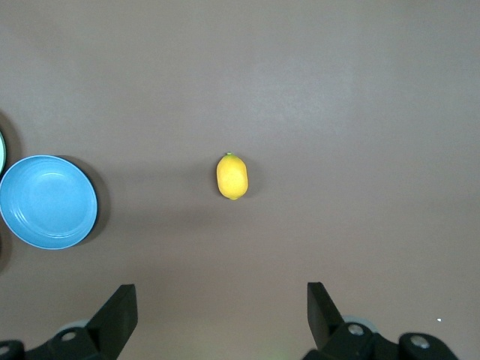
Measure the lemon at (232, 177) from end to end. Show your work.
Physical size ≈ 9.4 cm
Edge pixels: (229, 152), (235, 200)
Apparent size = √((235 - 229)² + (200 - 152)²) = 48 px
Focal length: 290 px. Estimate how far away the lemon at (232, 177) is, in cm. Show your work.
Distance from the camera = focal length · physical size / apparent size = 290 · 9.4 / 48 = 56.8 cm
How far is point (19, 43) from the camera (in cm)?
55.7
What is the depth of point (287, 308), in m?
0.66
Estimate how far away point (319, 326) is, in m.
0.13
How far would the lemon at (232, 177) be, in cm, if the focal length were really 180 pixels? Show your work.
Distance from the camera = focal length · physical size / apparent size = 180 · 9.4 / 48 = 35.2 cm
